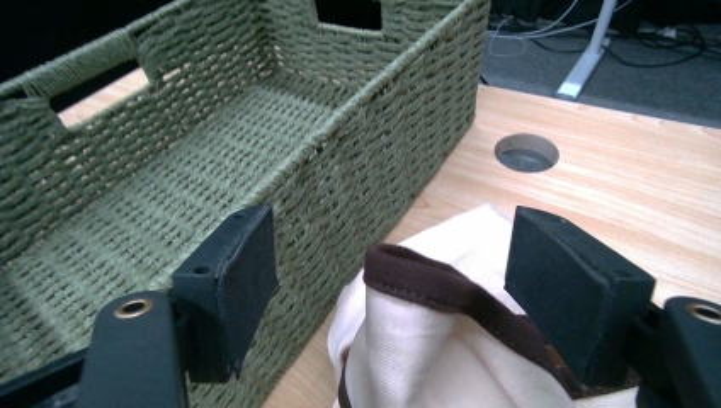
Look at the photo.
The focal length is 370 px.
Prompt: Give me the direct distance from the spot at (568, 271) to the spot at (558, 289). Answer in cm.
Response: roughly 0.6 cm

Prompt: Need depth of the basket wall at (366, 153) from the camera. Answer in cm.
Response: roughly 19.7 cm

Prompt: How far from the camera would you say the spot at (655, 211) is in cm?
Response: roughly 25.0 cm

Prompt: Under 9 cm from the camera, the spot at (281, 283)?
Response: no

